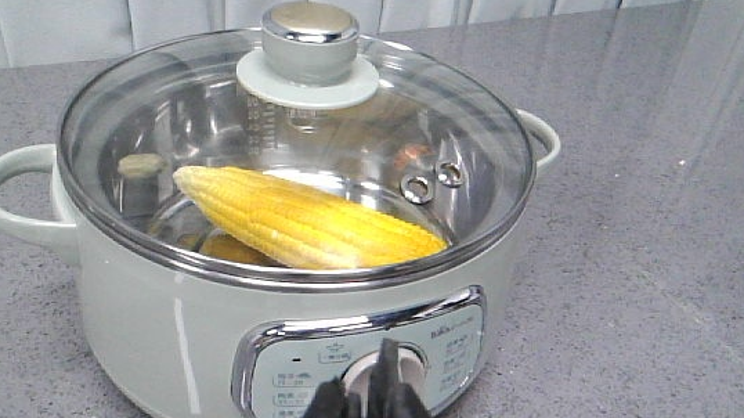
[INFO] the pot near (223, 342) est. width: 25.7 centimetres
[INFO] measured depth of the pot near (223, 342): 28.0 centimetres
